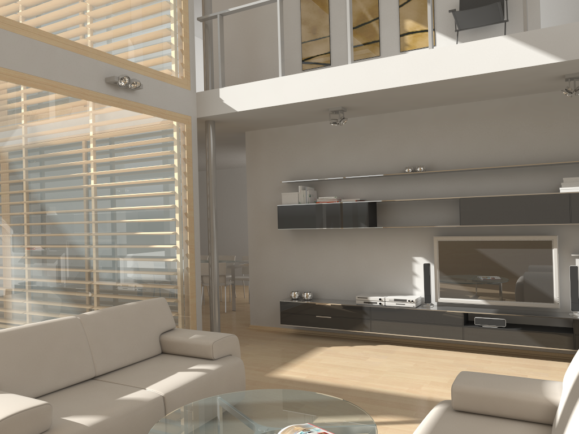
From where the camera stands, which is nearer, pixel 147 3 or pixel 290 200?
pixel 147 3

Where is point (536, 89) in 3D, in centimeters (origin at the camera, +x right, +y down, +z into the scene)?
(245, -127, 497)

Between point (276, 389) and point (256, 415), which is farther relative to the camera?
point (276, 389)

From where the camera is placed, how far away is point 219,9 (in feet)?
23.3

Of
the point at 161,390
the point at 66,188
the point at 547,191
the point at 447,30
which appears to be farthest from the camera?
the point at 447,30

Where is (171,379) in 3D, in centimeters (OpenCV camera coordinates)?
(-79, 108, 335)

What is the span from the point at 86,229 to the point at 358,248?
10.3ft

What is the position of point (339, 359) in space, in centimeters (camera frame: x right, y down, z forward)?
(52, 149, 522)

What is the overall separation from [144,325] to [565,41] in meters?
4.07

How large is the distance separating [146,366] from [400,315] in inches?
117

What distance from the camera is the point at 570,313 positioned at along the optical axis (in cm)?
497

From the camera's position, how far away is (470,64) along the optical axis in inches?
174

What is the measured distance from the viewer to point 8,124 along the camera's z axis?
3.89 m

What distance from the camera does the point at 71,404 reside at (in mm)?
2916

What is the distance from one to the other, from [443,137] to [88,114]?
3.71m

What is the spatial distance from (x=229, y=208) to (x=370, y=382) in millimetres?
7684

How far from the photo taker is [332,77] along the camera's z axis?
507cm

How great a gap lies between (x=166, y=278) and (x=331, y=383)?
6.88ft

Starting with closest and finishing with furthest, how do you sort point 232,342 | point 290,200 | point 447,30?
point 232,342
point 447,30
point 290,200

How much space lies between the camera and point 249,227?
687cm

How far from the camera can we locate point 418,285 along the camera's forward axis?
5764 mm

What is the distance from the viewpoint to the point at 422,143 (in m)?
5.73
